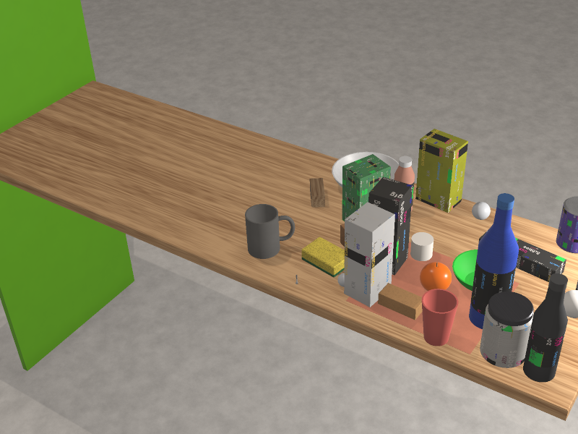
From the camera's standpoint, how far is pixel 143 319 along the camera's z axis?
9.649 feet

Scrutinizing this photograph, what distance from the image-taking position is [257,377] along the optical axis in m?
2.704

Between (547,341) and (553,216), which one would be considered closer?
(547,341)

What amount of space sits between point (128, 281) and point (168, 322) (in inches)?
10.64

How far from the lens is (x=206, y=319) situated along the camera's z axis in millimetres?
2930

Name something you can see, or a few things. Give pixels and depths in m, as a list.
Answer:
- box (400, 301): 1.692 m

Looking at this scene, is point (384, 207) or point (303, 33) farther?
point (303, 33)

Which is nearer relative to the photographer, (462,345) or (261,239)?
(462,345)

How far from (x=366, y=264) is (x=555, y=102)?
277.0 cm

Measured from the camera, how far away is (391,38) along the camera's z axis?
4.735 metres

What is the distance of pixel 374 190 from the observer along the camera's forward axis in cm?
171.8

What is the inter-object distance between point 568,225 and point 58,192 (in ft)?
4.074

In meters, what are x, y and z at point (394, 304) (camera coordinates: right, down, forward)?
(0.219, 0.180, 1.700)

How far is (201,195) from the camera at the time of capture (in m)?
2.070

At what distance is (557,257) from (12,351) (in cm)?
190.0

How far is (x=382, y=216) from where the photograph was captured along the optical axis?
164.3 centimetres

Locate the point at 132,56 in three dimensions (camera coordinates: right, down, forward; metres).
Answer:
(-0.885, -0.905, 4.657)

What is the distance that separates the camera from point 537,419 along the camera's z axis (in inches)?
99.58
